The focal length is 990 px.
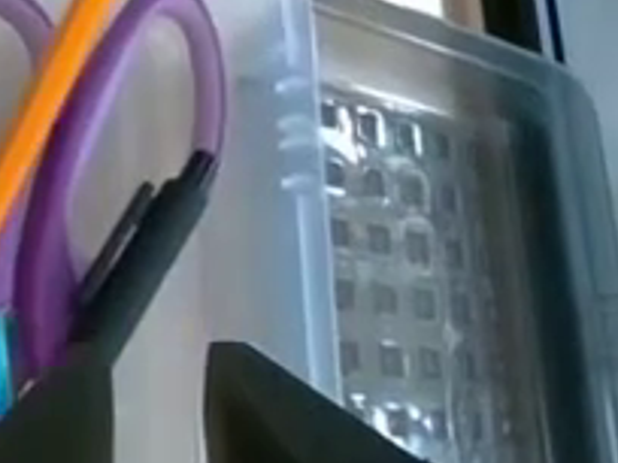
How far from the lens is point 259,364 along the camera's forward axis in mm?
101

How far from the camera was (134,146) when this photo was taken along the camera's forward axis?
216 mm

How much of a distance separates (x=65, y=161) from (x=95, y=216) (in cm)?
1.6

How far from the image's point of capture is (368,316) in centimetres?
27.7

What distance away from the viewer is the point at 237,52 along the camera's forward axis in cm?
23.7

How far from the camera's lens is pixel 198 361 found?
22.4cm

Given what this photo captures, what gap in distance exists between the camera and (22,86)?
0.200m

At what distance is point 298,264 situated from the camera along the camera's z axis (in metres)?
0.220

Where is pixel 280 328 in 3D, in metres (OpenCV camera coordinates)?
(-0.007, 0.021, 0.219)

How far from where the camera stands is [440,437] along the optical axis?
28.8cm

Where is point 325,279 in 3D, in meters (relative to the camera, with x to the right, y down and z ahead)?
(0.002, 0.010, 0.219)

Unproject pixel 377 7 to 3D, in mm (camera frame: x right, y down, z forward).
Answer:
(17, -61, 279)

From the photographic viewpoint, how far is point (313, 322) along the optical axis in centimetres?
21.6

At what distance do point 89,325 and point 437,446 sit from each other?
0.133 meters
